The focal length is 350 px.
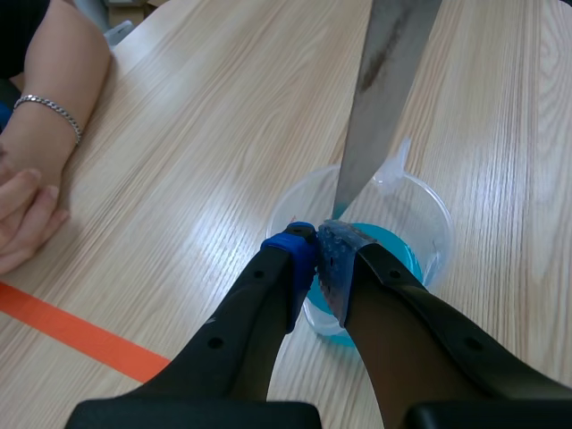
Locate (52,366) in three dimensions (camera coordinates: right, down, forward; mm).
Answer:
(-172, 106, 254)

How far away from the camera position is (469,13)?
42.4 cm

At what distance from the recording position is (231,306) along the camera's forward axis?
0.079 m

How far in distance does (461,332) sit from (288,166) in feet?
0.893

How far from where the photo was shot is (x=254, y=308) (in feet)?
0.257

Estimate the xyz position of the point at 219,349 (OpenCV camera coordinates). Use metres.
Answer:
(-0.013, 0.024, 0.067)

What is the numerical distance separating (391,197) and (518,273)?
111 millimetres

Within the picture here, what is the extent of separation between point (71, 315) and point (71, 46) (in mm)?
341

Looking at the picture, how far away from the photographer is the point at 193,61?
1.522 ft

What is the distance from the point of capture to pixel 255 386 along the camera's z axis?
0.075 metres

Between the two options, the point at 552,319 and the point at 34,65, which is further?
the point at 34,65

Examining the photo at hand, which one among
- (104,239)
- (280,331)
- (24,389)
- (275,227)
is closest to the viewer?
(280,331)

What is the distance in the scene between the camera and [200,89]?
0.423m

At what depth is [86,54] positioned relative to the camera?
1.436 feet

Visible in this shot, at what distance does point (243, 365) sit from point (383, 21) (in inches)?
3.06

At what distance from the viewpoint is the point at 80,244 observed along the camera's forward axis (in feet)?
1.035

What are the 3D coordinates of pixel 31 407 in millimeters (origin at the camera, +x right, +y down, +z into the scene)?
(-177, 128, 239)

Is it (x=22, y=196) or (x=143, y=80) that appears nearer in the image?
(x=22, y=196)

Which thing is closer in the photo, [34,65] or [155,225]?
[155,225]

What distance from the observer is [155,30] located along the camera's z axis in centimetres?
53.3

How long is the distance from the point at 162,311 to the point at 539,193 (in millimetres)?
304

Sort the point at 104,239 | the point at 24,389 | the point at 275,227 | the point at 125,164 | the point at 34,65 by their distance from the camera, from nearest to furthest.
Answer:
the point at 275,227, the point at 24,389, the point at 104,239, the point at 125,164, the point at 34,65

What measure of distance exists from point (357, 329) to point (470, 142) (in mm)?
271
